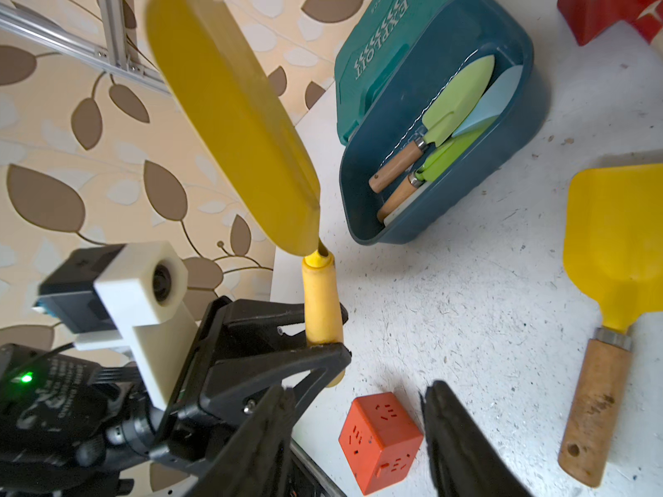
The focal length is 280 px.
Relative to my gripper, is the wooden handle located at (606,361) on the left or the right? right
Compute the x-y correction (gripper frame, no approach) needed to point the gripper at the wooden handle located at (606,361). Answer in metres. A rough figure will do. right: 0.16, down: 0.05
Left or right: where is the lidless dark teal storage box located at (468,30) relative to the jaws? right
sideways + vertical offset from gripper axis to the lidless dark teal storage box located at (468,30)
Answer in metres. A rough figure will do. right: 0.12, up: 0.14
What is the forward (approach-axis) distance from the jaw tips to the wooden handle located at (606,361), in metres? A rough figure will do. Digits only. 0.06
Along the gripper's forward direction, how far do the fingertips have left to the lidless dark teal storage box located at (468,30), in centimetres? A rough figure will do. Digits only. 29
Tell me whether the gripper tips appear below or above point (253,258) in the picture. below
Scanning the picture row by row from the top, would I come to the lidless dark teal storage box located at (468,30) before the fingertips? yes
